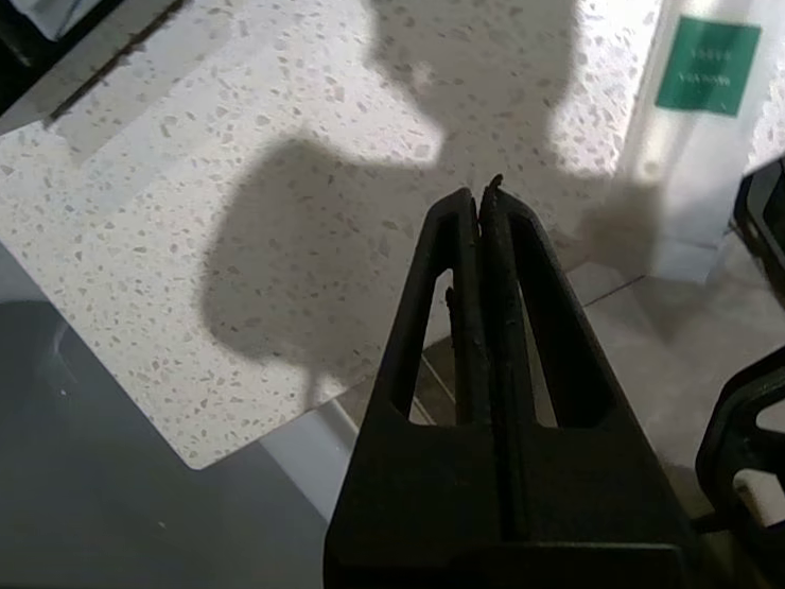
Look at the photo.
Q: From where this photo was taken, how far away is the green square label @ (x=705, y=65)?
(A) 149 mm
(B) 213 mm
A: B
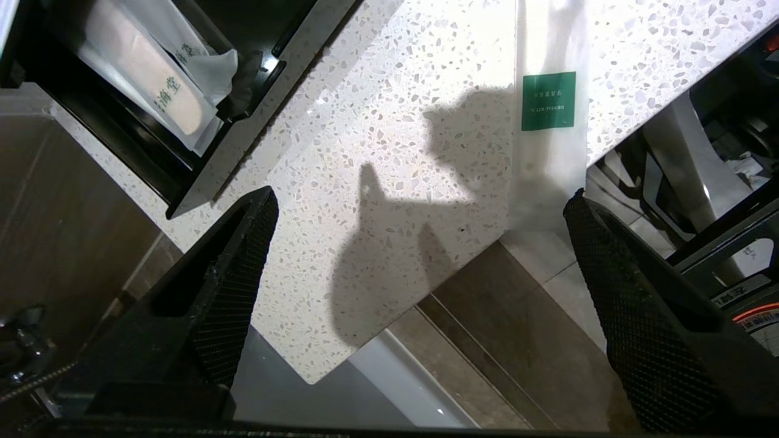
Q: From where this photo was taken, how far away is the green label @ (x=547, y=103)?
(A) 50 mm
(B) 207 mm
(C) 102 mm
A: B
